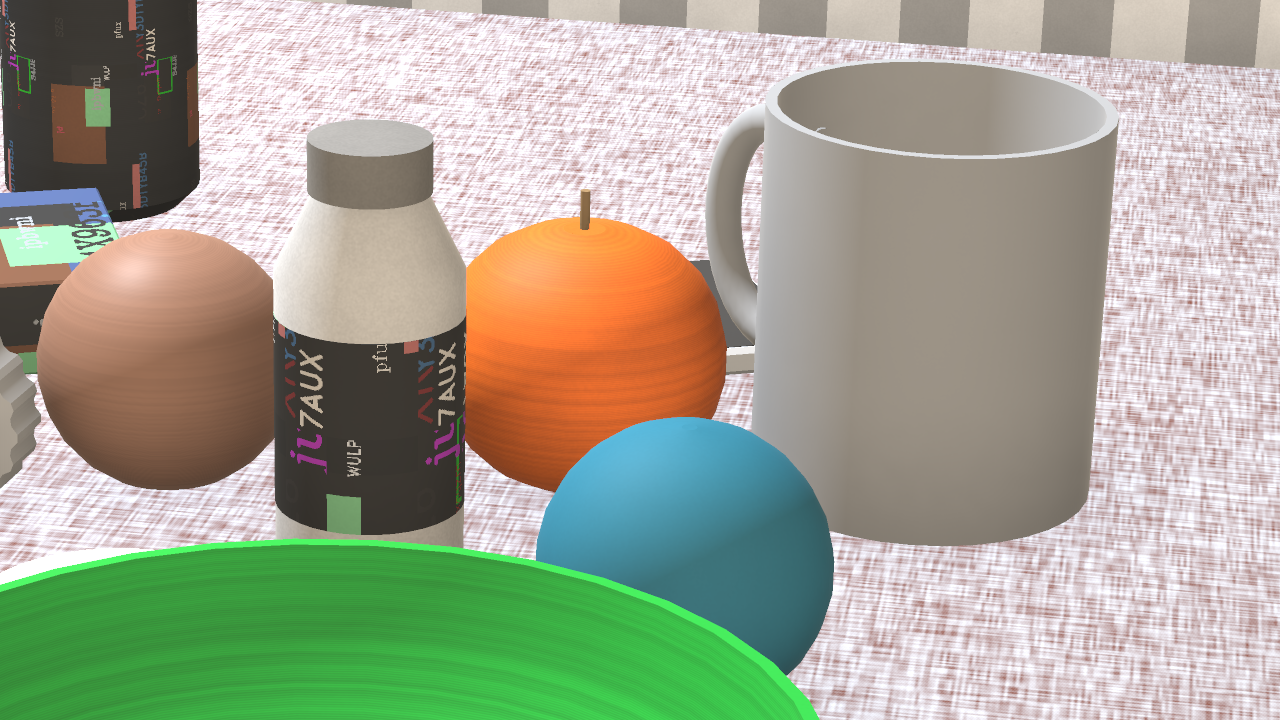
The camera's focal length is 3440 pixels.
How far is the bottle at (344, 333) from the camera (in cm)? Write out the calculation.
Physical size ≈ 4.6 cm
Edges: (273, 333), (465, 333)
Apparent size = 465 − 273 = 192 px
Depth = focal length × physical size / apparent size = 3440 × 4.6 / 192 = 82.4 cm
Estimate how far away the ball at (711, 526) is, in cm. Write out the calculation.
Physical size ≈ 6.2 cm
Edges: (575, 464), (832, 582)
Apparent size = √((832 − 575)² + (582 − 464)²) = 283 px
Depth = focal length × physical size / apparent size = 3440 × 6.2 / 283 = 75.4 cm
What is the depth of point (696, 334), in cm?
86.3
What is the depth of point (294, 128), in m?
1.19
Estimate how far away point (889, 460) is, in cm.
85.8
